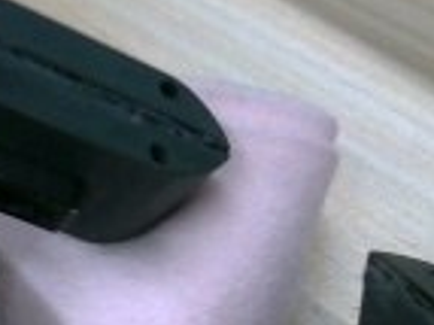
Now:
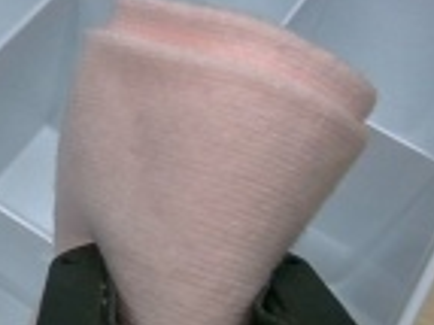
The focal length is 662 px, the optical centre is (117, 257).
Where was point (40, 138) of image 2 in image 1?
out of view
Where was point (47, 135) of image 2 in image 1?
out of view
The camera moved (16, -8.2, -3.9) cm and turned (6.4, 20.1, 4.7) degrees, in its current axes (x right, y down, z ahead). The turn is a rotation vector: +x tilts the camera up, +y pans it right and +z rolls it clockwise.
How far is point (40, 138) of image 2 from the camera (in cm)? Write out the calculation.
Match in image 1: out of view, so can't triangulate
Depth ~ 23.8 cm
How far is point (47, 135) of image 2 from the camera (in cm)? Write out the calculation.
Match in image 1: out of view, so can't triangulate
Depth ~ 23.9 cm
